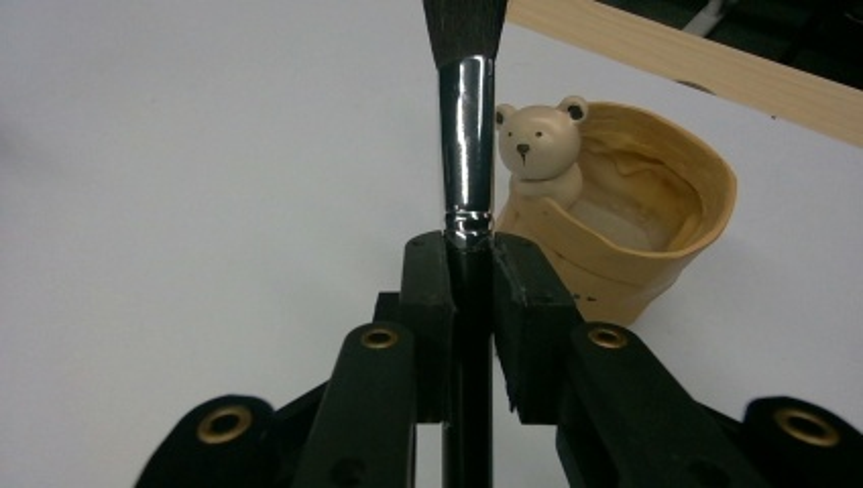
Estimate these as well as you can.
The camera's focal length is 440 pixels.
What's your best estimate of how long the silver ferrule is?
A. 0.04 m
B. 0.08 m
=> A. 0.04 m
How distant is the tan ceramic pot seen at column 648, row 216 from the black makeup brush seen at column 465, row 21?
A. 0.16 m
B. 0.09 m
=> A. 0.16 m
